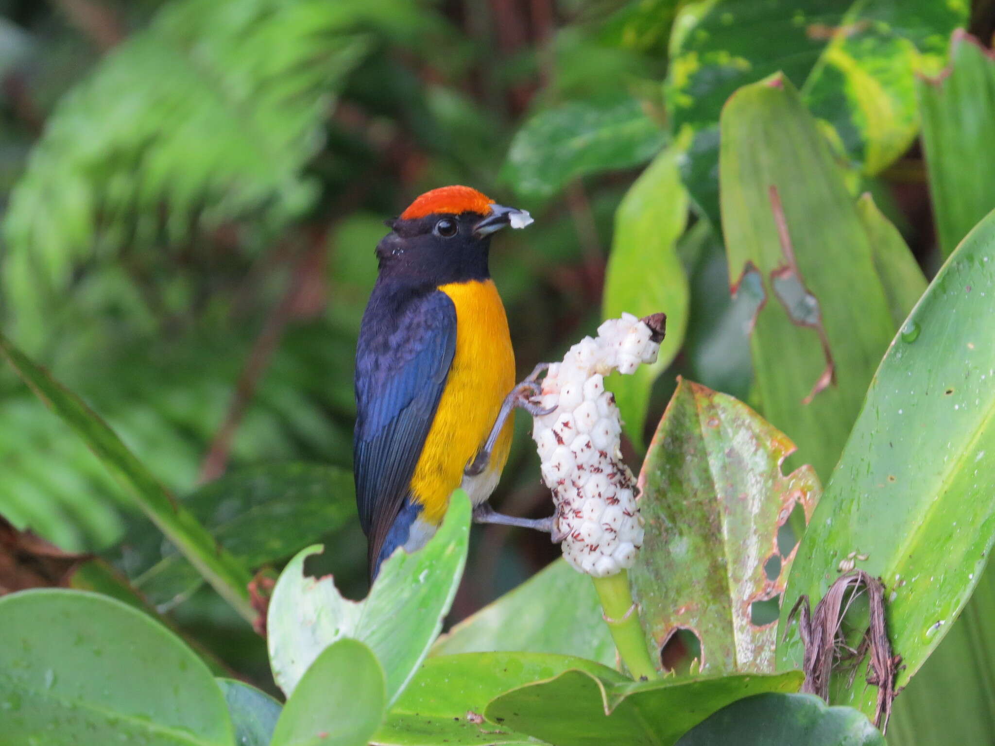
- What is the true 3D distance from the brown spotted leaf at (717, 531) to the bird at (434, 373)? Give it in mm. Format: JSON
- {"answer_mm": 124}
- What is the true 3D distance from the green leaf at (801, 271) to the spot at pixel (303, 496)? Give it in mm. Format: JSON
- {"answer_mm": 150}
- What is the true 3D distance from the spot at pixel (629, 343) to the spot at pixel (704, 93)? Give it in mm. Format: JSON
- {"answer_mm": 133}
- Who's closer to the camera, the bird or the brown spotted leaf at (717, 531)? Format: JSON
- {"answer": "brown spotted leaf"}
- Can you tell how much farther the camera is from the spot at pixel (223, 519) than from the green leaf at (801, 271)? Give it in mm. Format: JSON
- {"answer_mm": 74}
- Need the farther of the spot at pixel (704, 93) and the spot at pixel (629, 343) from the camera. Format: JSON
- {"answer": "spot at pixel (704, 93)"}
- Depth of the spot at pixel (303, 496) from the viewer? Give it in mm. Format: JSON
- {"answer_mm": 391}
